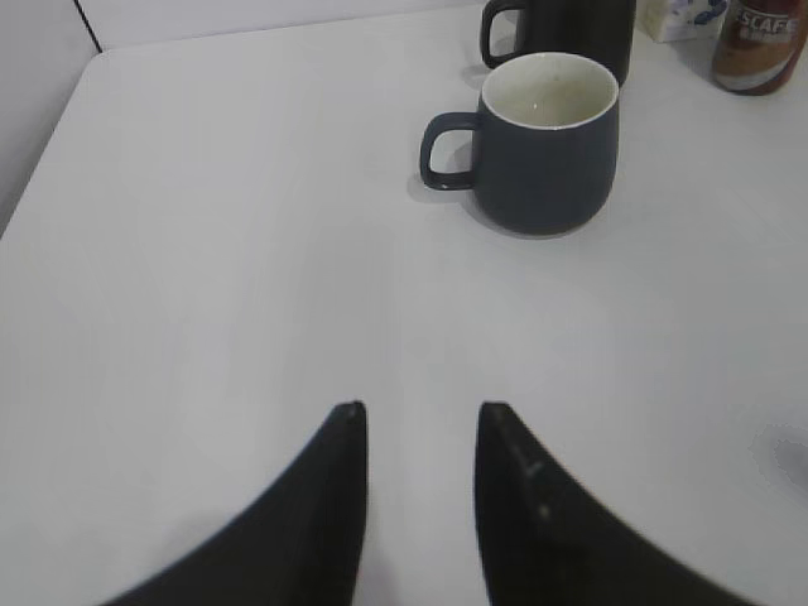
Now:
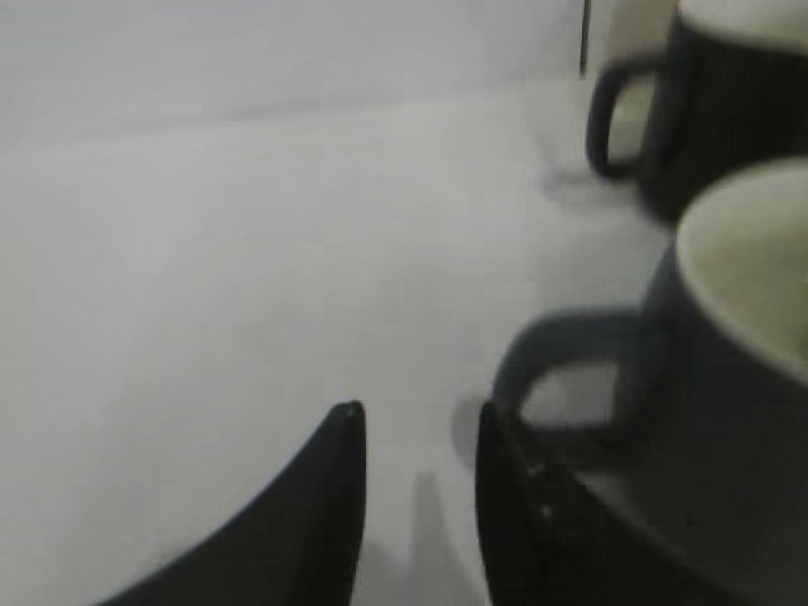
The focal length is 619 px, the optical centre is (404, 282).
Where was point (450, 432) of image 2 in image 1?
[402, 189]
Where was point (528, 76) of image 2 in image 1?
out of view
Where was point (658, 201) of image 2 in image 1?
hidden
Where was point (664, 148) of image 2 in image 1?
[519, 46]
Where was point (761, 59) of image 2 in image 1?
out of view
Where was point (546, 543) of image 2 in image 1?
on the gripper
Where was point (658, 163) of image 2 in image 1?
[517, 55]
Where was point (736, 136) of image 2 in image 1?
[548, 39]
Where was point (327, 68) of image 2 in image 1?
out of view
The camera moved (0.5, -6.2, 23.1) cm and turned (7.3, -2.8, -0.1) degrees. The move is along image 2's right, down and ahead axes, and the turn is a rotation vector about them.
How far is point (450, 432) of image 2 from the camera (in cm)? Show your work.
Match in image 1: (402, 189)
Lens distortion: small
With the camera's turn undone = (402, 189) rotated by (-7.3, 2.8, 0.1) degrees = (432, 269)
Parallax in y = 269 - 432 = -163 px
Pixels from centre = 269 - 282 = -13 px
Depth = (focal length · move down - pixels from centre · move ahead) / parallax = (619 · (-6.2) - (-13) · 23.1) / (-163) = (-3837.8 - (-300.3)) / (-163) = -3537.5 / (-163) = 21.7 cm
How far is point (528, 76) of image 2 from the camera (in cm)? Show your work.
Match in image 1: out of view, so can't triangulate
Depth by eye ≈ 39.4 cm
